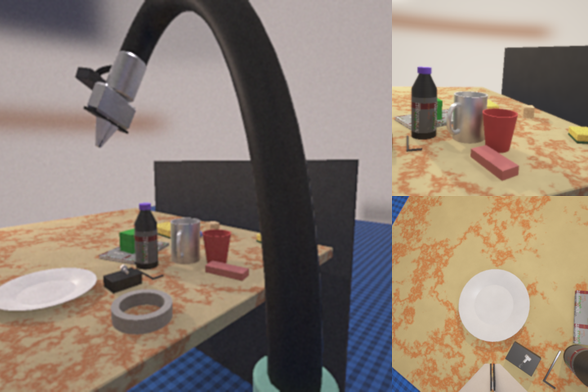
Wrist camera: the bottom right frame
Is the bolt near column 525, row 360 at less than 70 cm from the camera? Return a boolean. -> true
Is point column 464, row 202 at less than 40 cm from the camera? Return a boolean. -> false
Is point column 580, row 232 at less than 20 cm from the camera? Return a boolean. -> false
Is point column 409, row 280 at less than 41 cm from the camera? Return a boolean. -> false
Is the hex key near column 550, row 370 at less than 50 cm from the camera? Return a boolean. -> true
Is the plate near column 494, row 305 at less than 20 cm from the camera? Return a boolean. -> false
